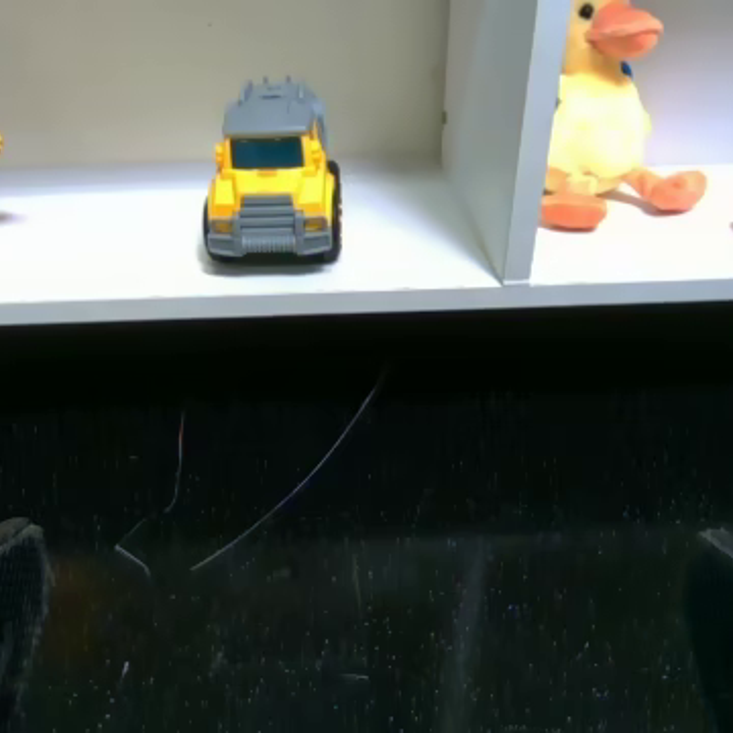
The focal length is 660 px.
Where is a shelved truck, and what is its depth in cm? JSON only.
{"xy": [271, 172], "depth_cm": 28.9}
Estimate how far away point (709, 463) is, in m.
0.338
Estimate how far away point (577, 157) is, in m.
0.337
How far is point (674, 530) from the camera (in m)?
0.301
